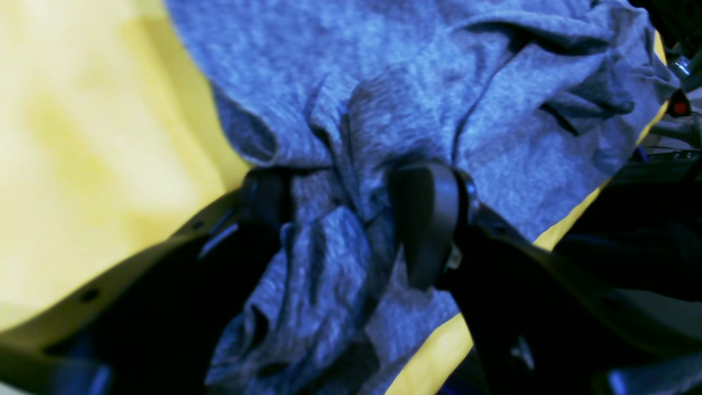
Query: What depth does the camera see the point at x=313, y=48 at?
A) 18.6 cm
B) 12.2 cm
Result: B
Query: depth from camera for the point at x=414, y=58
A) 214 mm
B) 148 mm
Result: B
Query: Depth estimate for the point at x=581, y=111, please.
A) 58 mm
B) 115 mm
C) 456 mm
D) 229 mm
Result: D
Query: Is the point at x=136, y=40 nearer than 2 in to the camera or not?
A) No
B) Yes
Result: A
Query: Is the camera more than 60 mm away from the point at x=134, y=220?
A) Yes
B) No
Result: A
